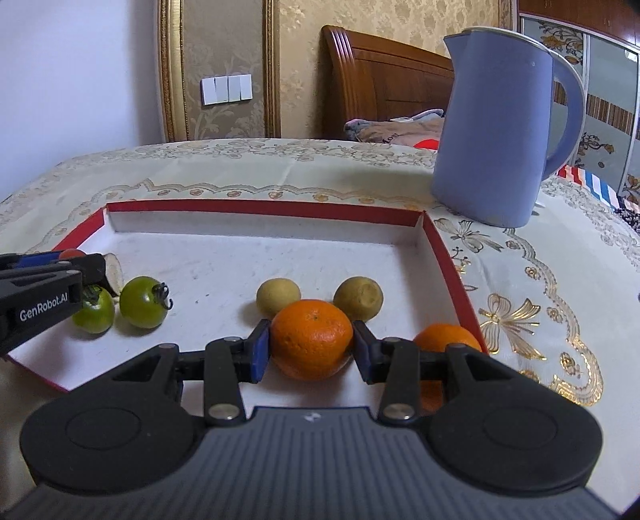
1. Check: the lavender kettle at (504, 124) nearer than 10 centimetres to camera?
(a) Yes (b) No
b
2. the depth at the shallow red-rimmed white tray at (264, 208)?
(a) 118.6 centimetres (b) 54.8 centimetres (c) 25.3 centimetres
c
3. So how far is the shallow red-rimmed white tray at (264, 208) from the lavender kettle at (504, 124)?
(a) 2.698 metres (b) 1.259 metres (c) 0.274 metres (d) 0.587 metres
c
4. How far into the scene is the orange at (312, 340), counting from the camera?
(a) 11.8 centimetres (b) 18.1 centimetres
a
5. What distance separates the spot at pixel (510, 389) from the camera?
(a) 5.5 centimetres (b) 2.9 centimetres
a
